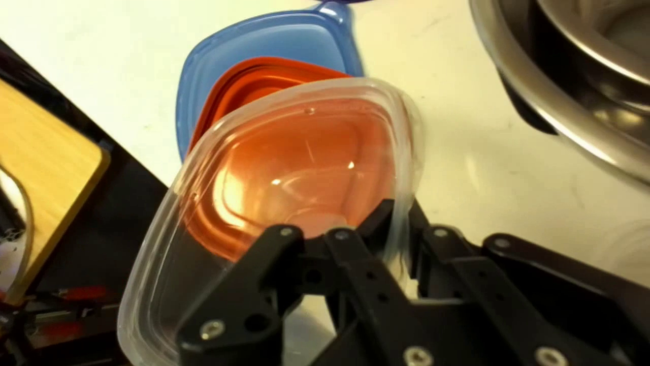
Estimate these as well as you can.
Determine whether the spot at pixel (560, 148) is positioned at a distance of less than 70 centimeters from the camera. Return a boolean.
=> true
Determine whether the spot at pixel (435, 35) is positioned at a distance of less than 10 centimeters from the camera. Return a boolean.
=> false
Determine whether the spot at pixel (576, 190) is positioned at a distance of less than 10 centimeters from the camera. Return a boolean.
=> false
